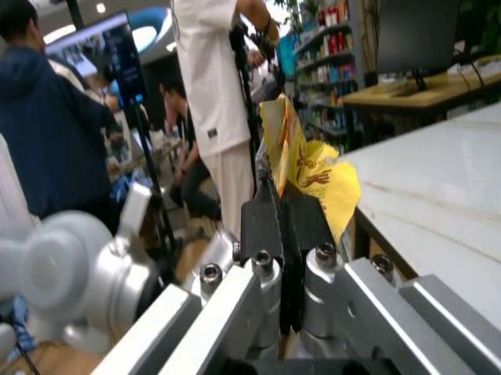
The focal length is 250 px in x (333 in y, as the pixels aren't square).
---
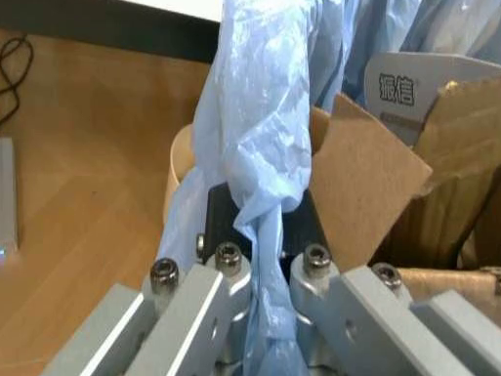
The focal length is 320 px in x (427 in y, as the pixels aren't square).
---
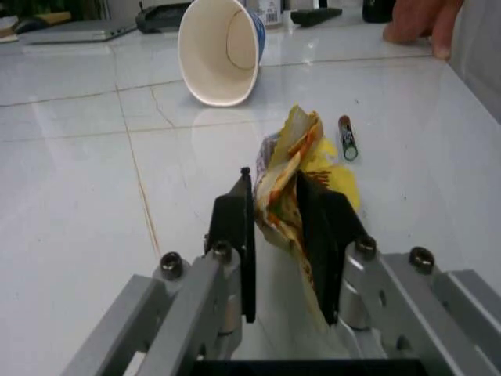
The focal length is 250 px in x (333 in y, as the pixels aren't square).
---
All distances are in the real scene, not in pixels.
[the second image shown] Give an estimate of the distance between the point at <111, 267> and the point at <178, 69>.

Straight line: 0.7 m.

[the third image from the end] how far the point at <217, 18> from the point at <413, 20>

1.1 m

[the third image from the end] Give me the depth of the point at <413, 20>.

Close to 1.3 m.

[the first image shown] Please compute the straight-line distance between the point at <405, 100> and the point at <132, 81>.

Roughly 2.0 m.

